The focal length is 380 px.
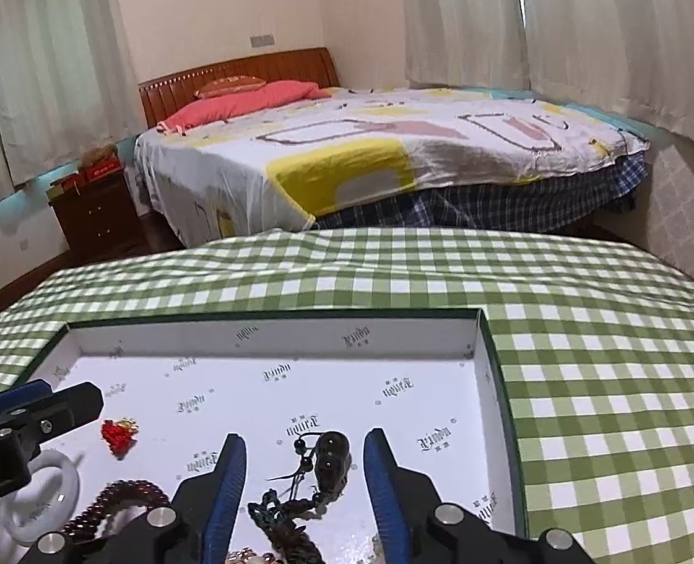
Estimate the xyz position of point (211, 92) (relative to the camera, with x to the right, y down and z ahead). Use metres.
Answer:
(-0.739, -1.147, 1.932)

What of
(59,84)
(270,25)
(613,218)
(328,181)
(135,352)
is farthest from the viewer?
(270,25)

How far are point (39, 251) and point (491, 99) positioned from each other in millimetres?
2657

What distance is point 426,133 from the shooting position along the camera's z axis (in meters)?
0.622

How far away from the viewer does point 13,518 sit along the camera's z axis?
0.423ft

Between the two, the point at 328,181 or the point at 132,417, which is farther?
the point at 328,181

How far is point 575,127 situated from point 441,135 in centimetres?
70.6

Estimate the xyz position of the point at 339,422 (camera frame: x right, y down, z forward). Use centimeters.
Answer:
(-0.3, 7.6, 19.6)

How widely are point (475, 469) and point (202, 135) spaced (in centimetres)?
142.6

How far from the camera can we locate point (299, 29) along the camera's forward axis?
2369 mm

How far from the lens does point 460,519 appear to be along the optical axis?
0.228ft

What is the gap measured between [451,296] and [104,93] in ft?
7.853

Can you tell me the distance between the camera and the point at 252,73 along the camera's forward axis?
7.452 ft

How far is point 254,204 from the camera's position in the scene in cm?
50.1

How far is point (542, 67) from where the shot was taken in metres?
1.275

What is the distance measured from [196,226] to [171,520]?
0.956 m

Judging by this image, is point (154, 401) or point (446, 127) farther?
point (446, 127)

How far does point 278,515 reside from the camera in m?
0.142

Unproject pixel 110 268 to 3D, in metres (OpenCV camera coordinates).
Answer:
(-0.359, -0.035, 0.505)

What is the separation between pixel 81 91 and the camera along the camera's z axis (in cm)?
165.0

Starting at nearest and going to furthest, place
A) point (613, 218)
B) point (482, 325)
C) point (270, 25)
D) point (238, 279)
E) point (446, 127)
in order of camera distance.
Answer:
point (482, 325) < point (238, 279) < point (446, 127) < point (613, 218) < point (270, 25)

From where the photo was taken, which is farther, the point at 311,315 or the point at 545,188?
the point at 545,188

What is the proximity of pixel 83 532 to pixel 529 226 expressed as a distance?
89.9 cm
